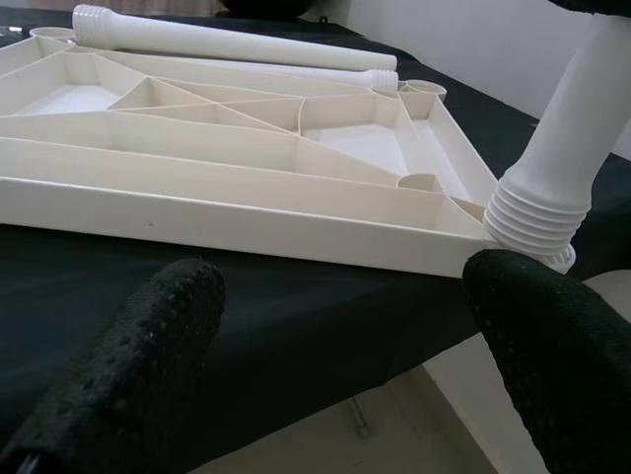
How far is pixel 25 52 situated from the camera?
411 mm

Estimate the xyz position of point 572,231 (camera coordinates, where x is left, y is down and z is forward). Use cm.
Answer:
(-14.1, -0.3, 22.2)

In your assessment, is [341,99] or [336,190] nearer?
[336,190]

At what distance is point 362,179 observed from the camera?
0.29 m

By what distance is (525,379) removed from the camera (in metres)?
0.08

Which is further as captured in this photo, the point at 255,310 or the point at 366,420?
the point at 366,420

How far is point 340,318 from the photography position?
0.23 m

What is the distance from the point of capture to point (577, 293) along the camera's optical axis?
0.07 meters

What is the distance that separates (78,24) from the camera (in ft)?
1.43

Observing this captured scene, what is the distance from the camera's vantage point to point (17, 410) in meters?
0.16

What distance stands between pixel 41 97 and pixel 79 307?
11.45 inches

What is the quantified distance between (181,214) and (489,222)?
18.1cm

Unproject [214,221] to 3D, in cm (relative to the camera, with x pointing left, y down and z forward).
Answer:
(5.9, -0.9, 23.0)

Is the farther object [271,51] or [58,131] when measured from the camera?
[271,51]

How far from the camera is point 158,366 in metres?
0.07

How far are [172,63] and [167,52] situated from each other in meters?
0.04

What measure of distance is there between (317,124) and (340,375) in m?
0.28

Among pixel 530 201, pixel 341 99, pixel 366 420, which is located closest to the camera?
pixel 530 201

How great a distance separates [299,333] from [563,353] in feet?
0.52

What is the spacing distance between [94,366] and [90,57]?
1.529 ft

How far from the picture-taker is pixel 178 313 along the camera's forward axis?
0.07 metres

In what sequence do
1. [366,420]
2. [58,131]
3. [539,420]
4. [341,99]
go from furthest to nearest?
[366,420], [341,99], [58,131], [539,420]

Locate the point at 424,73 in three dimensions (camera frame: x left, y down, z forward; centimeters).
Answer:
(-18.0, -27.9, 68.4)
